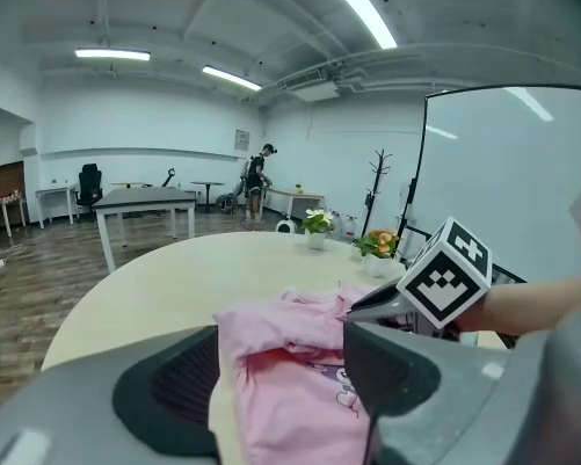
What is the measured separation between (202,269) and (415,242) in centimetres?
306.8

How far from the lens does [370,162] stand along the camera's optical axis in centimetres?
285.3

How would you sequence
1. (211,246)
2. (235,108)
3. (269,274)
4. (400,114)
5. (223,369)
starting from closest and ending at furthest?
(223,369), (269,274), (211,246), (400,114), (235,108)

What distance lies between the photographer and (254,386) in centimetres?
15.7

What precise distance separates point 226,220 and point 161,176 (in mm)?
2006

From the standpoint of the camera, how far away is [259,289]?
0.37 metres

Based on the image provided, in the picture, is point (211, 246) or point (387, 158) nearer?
point (211, 246)

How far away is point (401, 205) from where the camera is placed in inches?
100.57

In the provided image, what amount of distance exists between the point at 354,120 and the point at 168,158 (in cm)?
411.4

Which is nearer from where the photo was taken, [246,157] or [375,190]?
[375,190]

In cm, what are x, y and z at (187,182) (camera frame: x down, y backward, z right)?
(-127.8, -390.6, -256.3)

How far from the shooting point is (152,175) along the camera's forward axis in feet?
10.75

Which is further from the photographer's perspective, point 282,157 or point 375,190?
point 282,157

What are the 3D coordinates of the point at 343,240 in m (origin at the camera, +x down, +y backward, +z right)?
(0.146, -3.168, 0.983)

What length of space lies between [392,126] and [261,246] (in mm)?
3247

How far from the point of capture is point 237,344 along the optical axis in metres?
0.19

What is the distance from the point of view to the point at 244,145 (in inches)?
181.73

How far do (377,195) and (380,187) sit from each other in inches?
5.92

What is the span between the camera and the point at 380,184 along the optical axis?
2795mm

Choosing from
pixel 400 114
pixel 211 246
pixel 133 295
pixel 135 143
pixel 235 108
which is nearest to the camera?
pixel 133 295

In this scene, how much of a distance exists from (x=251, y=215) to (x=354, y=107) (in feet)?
10.05

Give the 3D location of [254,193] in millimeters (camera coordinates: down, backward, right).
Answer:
(-815, -3507, -731)

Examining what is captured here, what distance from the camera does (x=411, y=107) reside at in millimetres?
2261
